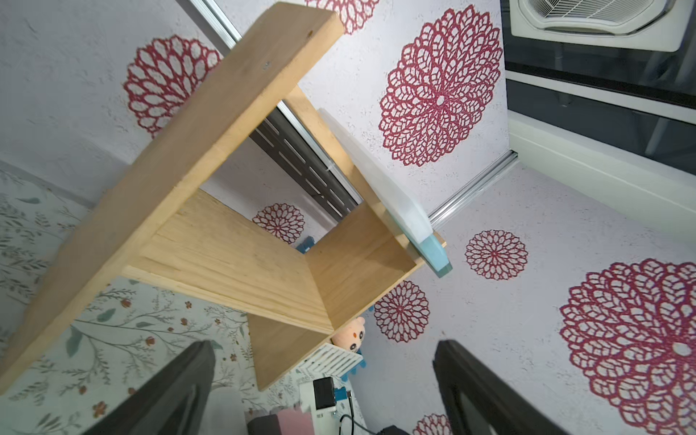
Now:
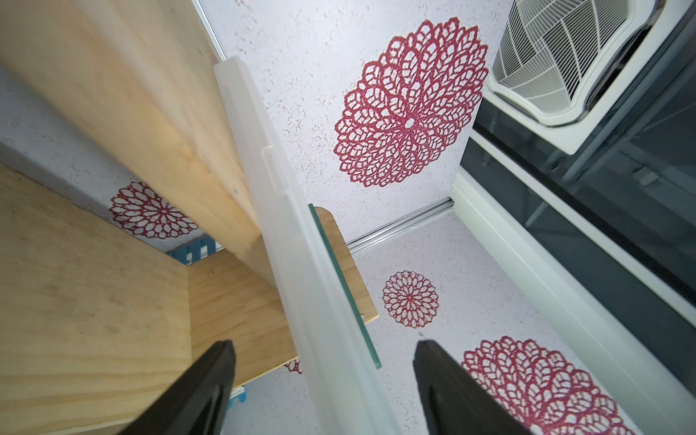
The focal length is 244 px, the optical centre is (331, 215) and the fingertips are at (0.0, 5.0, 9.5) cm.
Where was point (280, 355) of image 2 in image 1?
[382, 285]
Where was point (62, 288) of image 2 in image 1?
[258, 255]
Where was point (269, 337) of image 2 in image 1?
[371, 278]
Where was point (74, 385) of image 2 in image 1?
[278, 298]
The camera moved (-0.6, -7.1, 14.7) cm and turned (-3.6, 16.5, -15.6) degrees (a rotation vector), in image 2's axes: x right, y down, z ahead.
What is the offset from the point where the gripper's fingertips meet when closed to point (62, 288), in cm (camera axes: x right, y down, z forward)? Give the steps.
Same point in image 1: (258, 255)
Lens distortion: small
With the camera's turn undone = (258, 255) rotated by (3.6, -16.5, 15.6) degrees = (166, 210)
Parallax in x = 166 - 62 = 104 px
Pixels from centre = 166 - 331 = -165 px
Depth = (focal length * move right - pixels from centre * move ahead) / parallax = (244 * (-0.6) - (-165) * 14.7) / 104 = (-146.4 - (-2425.5)) / 104 = 2279.1 / 104 = 21.9 cm
Right of the camera: about -24.3 cm
Down from the camera: about 6.2 cm
Offset = (right, down, depth) - fingertips = (-24.3, 6.2, 21.9) - (0.0, 5.0, 9.5) = (-24.3, 1.2, 12.4) cm
Between the fingers? no
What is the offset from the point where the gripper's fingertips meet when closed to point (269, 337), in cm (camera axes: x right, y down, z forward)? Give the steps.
Same point in image 1: (371, 278)
Lens distortion: small
With the camera's turn undone = (371, 278) rotated by (3.6, -16.5, 15.6) degrees = (285, 261)
Parallax in y = 261 - 337 = -76 px
Pixels from centre = 261 - 215 = 46 px
Depth = (focal length * move down - pixels from centre * move ahead) / parallax = (244 * (-7.1) - 46 * 14.7) / (-76) = (-1732.4 - 676.2) / (-76) = -2408.6 / (-76) = 31.7 cm
Right of the camera: about -8.1 cm
Down from the camera: about 14.9 cm
Offset = (right, down, depth) - fingertips = (-8.1, 14.9, 31.7) - (0.0, 5.0, 9.5) = (-8.1, 9.9, 22.2) cm
Between the fingers? no
